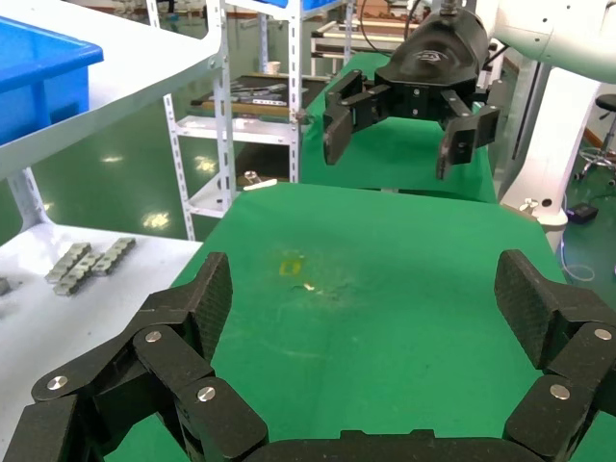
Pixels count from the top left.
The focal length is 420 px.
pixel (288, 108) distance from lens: 177.7 cm
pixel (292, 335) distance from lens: 53.1 cm
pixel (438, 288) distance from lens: 61.0 cm
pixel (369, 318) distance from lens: 55.9 cm
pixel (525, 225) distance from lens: 76.5 cm
